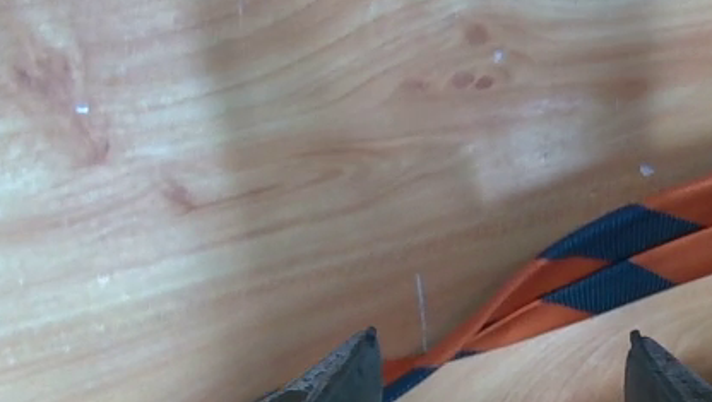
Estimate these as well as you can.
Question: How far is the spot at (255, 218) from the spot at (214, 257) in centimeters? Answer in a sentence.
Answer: It comes to 1.4 cm.

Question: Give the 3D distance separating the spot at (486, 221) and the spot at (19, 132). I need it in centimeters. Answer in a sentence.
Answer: It comes to 10.6 cm.

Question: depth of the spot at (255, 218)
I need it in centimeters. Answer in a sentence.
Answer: The camera is 18.5 cm from the spot at (255, 218).

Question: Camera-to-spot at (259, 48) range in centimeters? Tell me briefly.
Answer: Depth: 17.3 cm.

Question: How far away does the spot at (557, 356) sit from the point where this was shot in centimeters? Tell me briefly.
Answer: Depth: 20.4 cm.

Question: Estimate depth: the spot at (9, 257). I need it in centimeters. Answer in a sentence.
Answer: The camera is 18.4 cm from the spot at (9, 257).

